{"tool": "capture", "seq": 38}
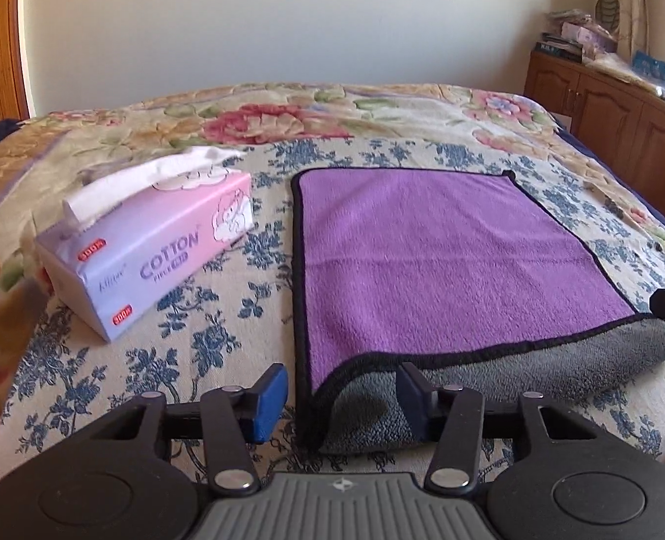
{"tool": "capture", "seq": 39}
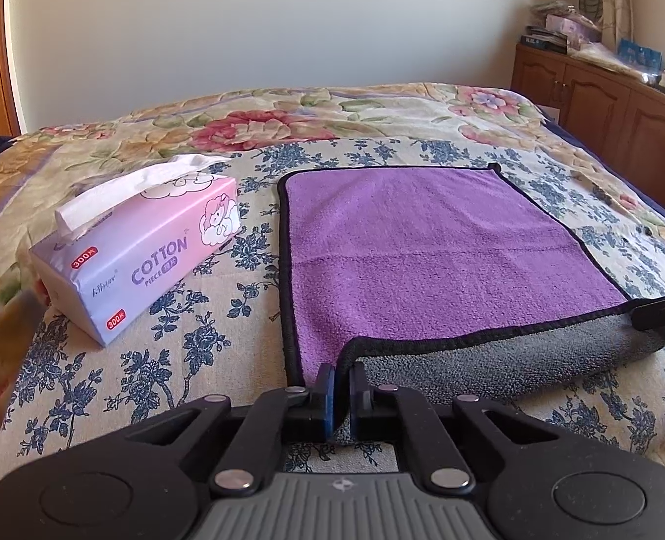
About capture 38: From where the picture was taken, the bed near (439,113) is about 734 mm away.
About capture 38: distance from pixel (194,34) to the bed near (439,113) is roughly 1168 mm
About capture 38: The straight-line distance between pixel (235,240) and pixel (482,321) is 199 mm.
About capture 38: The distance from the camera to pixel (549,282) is 263 mm.
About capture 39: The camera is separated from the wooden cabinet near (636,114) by 890 mm.
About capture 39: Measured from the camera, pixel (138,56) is 1224 mm away.
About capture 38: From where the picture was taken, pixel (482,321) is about 225 mm away.
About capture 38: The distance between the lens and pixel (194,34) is 1237 mm.
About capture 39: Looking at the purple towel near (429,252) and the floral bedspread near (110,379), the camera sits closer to the floral bedspread.
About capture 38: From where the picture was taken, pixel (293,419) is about 170 mm away.
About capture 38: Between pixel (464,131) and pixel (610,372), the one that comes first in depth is pixel (610,372).
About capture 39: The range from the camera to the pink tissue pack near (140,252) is 211 mm.
